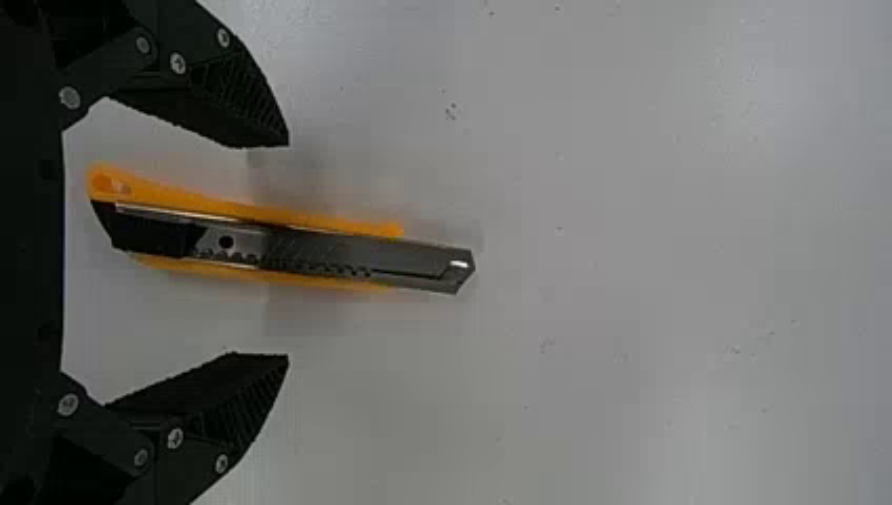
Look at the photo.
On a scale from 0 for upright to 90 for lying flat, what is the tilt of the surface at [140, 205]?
56 degrees
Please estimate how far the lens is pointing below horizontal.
82 degrees
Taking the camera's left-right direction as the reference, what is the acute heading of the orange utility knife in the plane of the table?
12 degrees
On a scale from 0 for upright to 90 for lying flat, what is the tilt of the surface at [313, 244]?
89 degrees
